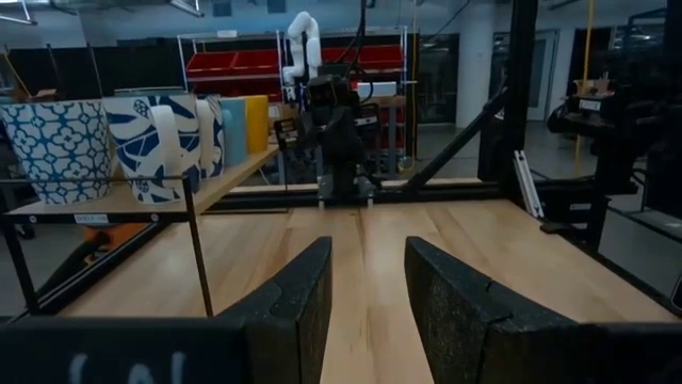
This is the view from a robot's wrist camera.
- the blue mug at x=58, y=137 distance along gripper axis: 9.4 in
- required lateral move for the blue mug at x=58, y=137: left
